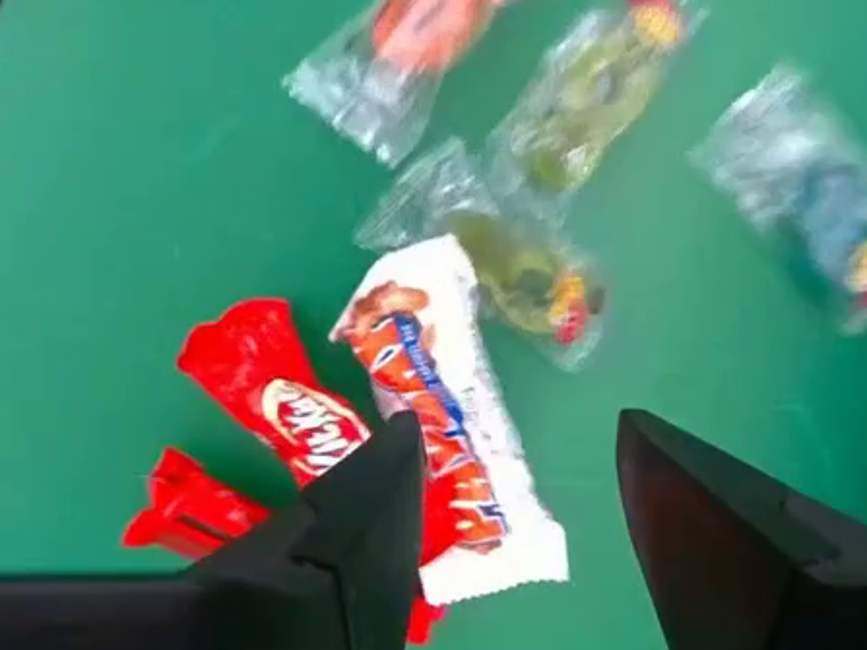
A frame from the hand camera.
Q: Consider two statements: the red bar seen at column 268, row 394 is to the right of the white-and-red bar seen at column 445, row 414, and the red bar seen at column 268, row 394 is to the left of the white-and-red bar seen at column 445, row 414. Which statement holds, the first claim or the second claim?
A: The second claim.
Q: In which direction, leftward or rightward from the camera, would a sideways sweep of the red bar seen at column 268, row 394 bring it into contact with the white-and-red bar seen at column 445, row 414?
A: Rightward.
